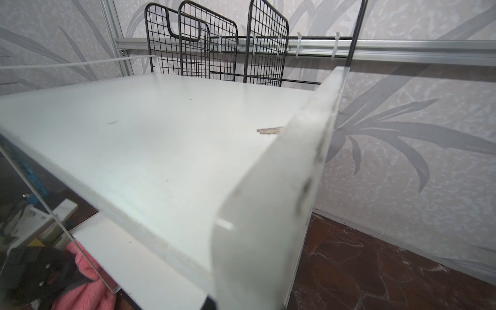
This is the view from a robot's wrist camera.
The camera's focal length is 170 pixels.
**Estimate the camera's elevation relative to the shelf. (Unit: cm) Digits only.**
3.8

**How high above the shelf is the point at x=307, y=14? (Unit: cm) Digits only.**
6.8

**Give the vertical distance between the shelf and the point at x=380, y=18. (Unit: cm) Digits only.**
5.5

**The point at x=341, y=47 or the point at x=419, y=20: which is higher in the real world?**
point at x=419, y=20

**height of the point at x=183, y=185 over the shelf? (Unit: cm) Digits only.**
0.0

